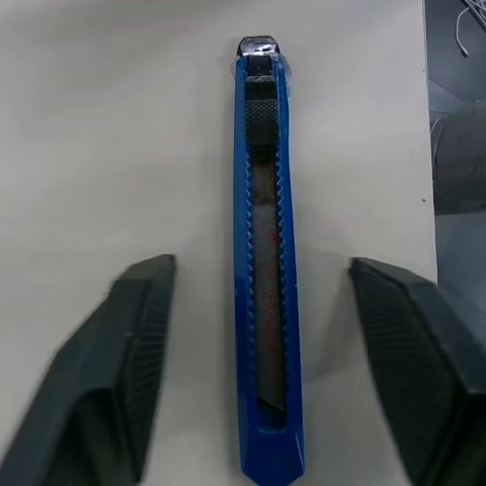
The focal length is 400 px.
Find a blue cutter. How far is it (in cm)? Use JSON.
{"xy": [268, 356], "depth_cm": 9.3}
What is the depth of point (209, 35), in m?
0.115
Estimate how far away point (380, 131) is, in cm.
10.9
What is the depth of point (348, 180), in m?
0.113
